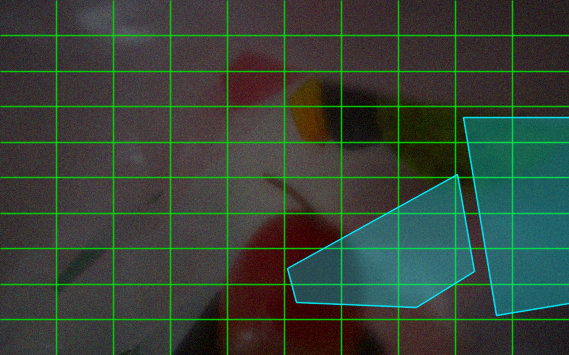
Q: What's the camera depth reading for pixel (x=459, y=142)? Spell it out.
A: Nine centimetres.
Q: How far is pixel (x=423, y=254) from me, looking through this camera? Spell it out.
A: Eleven centimetres.
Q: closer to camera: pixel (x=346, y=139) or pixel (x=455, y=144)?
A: Pixel (x=455, y=144).
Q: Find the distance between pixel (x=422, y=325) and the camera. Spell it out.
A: Ten centimetres.
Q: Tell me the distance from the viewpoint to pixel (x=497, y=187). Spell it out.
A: Nine centimetres.
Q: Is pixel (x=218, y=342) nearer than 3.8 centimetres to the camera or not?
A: No.
